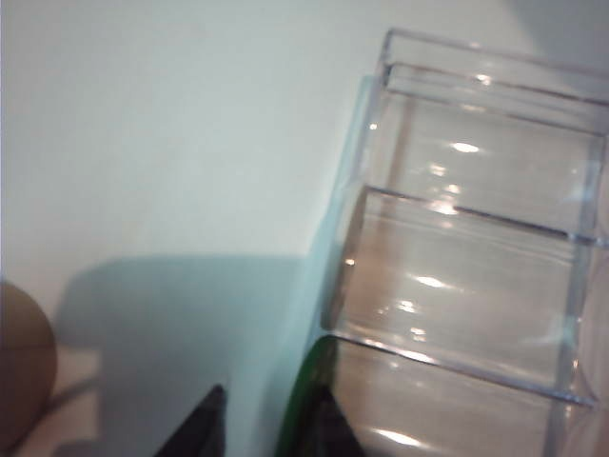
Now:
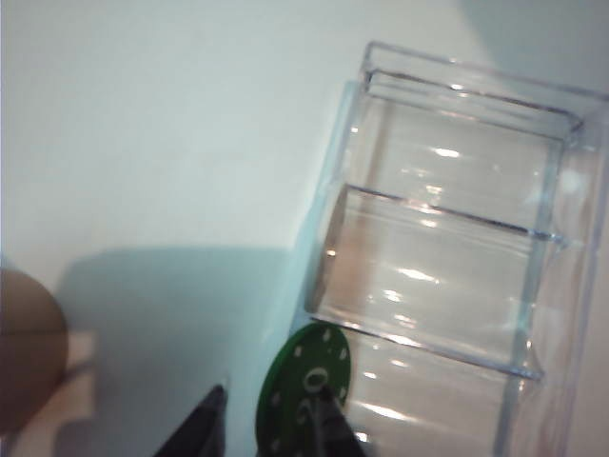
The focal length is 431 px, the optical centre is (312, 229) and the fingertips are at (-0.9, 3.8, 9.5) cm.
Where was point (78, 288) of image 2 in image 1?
[74, 303]
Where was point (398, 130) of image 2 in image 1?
[421, 128]
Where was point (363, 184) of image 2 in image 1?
[384, 186]
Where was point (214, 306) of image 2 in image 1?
[222, 319]
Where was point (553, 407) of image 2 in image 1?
[605, 436]
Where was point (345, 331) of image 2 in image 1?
[365, 350]
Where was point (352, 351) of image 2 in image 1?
[373, 373]
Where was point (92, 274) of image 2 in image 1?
[91, 288]
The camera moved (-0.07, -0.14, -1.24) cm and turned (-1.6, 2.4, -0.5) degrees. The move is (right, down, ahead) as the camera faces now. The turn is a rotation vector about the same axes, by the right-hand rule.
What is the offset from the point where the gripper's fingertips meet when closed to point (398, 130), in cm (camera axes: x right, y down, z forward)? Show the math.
In image 1: (421, 128)
Lens distortion: small
With the camera's turn undone = (421, 128) rotated by (1.6, -2.4, 0.5) degrees = (404, 117)
Parallax in y = 117 - 130 = -13 px
Pixels from centre = 117 - 229 = -112 px
Depth = (focal length × move down - pixels from centre × move ahead) / parallax = (431 × (-0.14) - (-112) × (-1.24)) / (-13) = (-60.34 - 138.88) / (-13) = -199.22 / (-13) = 15.3 cm
Right of the camera = (x - centre x) × depth / focal length = (398 - 312) × 15.3 / 431 = 3.1 cm
Down from the camera = (y - centre y) × depth / focal length = (130 - 229) × 15.3 / 431 = -3.5 cm
From the fingertips = (right, down, depth) - fingertips = (3.1, -3.5, 15.3) - (-0.9, 3.8, 9.5) = (4.0, -7.3, 5.8) cm
Between the fingers? no
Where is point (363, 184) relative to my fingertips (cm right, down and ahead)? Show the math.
In image 1: (384, 186)
Lens distortion: small
With the camera's turn undone = (384, 186) rotated by (1.6, -2.4, 0.5) degrees = (366, 175)
Parallax in y = 175 - 184 = -9 px, too small to triangulate
Depth by eye ≈ 14.7 cm
Right of the camera = (x - centre x) × depth / focal length = (363 - 312) × 14.7 / 431 = 1.7 cm
Down from the camera = (y - centre y) × depth / focal length = (184 - 229) × 14.7 / 431 = -1.5 cm
From the fingertips = (right, down, depth) - fingertips = (1.7, -1.5, 14.7) - (-0.9, 3.8, 9.5) = (2.6, -5.3, 5.2) cm
Between the fingers? no
